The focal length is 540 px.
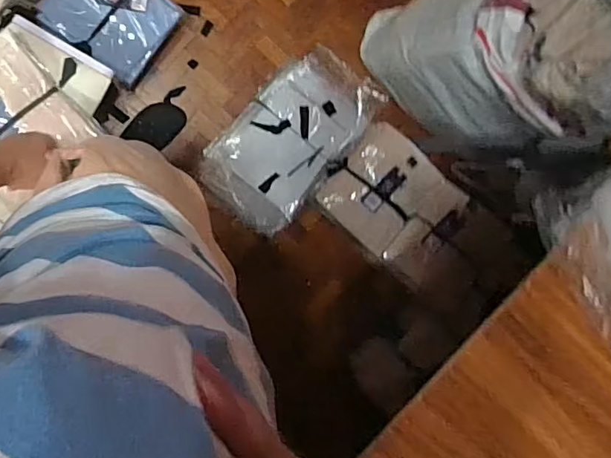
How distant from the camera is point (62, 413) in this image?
0.594 ft

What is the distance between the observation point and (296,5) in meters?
1.355

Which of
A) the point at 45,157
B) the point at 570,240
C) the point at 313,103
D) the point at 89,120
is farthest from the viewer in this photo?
the point at 313,103

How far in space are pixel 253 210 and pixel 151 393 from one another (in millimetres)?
1091

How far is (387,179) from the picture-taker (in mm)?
1336

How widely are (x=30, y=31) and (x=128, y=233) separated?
64.4 cm

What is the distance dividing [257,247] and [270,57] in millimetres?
504

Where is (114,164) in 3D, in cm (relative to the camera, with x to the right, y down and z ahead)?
(-21.6, -7.3, 57.2)

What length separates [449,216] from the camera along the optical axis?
4.619ft

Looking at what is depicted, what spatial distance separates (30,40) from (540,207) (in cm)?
82.6

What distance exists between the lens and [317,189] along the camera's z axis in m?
1.343

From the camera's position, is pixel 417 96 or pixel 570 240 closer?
pixel 570 240

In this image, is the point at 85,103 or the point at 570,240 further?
the point at 85,103

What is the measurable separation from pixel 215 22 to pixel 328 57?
30.0 cm

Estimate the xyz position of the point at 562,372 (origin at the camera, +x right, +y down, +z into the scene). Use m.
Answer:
(0.278, 0.153, 0.718)

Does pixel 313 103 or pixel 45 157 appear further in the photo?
pixel 313 103

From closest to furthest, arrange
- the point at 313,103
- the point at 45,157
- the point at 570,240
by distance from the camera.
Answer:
the point at 45,157
the point at 570,240
the point at 313,103

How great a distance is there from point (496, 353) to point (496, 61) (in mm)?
579

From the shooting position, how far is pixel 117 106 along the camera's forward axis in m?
1.270

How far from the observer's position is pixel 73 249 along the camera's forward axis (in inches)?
15.96

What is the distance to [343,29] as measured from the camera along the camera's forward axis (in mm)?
1390

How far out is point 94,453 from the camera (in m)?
0.181

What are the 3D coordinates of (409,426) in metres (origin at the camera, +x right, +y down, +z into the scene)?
(0.105, 0.213, 0.674)
